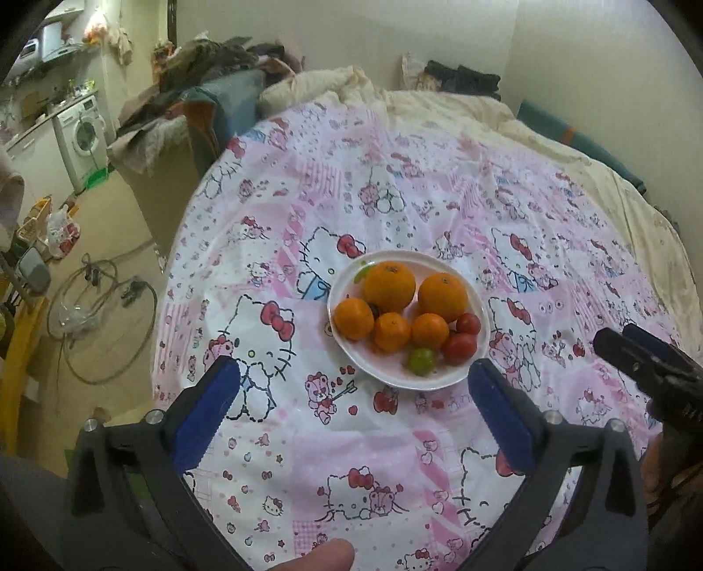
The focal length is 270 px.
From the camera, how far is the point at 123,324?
0.74 m

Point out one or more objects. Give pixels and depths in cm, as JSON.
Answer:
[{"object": "white plate", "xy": [477, 303], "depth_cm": 32.7}]

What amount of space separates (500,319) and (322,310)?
0.746 feet

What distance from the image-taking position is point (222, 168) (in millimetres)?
392

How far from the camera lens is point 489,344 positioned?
0.991ft

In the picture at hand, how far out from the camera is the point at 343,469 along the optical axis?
0.20m

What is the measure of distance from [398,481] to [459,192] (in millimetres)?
503

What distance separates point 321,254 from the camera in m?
0.37

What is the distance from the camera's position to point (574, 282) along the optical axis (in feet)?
1.22

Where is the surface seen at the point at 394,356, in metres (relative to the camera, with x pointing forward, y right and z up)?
(0.290, 0.046, -0.083)

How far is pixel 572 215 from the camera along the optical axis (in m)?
0.55

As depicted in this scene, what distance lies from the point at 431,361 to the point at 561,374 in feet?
0.67

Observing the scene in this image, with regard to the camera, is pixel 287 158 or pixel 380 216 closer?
pixel 380 216

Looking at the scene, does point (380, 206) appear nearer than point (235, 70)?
Yes

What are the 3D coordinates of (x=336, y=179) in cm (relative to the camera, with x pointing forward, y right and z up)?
(48.7, -3.1, 19.3)

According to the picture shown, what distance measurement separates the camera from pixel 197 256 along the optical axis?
35.2 centimetres

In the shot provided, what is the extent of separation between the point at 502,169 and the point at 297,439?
0.75 metres

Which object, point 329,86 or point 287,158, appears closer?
point 287,158
